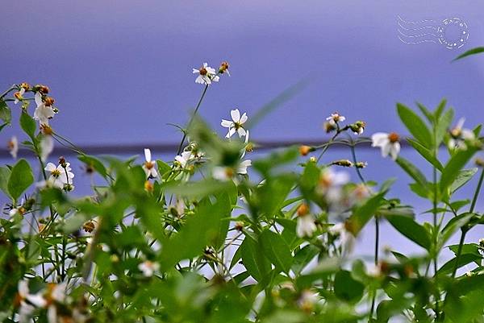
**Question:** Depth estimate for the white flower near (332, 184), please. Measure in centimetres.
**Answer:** It's about 97.5cm away.

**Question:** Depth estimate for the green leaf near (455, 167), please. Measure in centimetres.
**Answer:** It's about 108.2cm away.

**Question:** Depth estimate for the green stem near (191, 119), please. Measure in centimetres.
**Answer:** It's about 107.1cm away.

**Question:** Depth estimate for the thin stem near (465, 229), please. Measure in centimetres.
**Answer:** It's about 116.4cm away.

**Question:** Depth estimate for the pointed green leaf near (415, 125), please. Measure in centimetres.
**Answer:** It's about 113.3cm away.

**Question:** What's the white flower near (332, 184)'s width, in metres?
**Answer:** Around 0.028m across.

